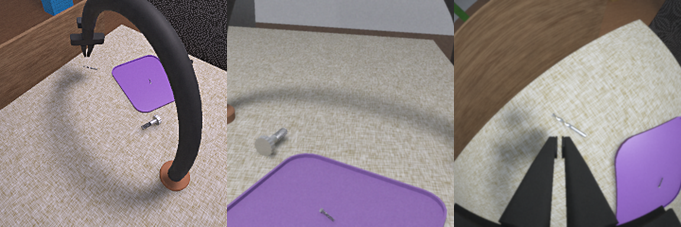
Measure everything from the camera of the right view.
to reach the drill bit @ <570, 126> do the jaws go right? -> Yes
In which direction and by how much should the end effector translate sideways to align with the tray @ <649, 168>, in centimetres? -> 19.9 centimetres right
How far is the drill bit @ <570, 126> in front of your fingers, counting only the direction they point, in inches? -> 3.1 inches
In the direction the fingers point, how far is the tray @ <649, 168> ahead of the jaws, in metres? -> 0.024 metres
